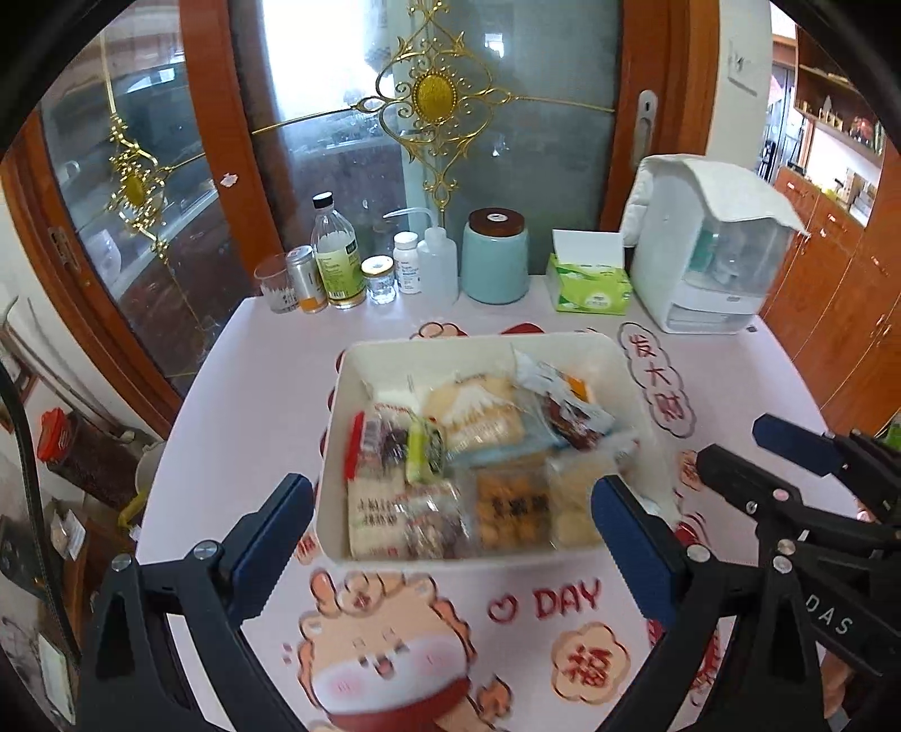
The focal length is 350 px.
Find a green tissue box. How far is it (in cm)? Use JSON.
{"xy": [589, 281], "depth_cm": 49.3}
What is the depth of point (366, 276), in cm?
53.0
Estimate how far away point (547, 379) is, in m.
0.374
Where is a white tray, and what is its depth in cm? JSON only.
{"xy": [338, 393], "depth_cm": 33.9}
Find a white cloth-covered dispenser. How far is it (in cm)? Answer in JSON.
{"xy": [703, 265], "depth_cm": 40.0}
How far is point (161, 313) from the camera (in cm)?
67.7
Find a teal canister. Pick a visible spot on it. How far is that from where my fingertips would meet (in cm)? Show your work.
Where the fingertips would meet: pixel (447, 471), depth ≈ 13.1 cm
Teal canister: pixel (495, 258), depth ≈ 48.6 cm
Ahead = object depth - fingertip depth = 48.6 - 13.1 = 35.5 cm
Right of the fingertips ≈ 6.9 cm
Down from the fingertips ≈ -21.6 cm
Distance = √(ahead² + right² + down²) = √(35.5² + 6.9² + (-21.6)²) = 42.1 cm
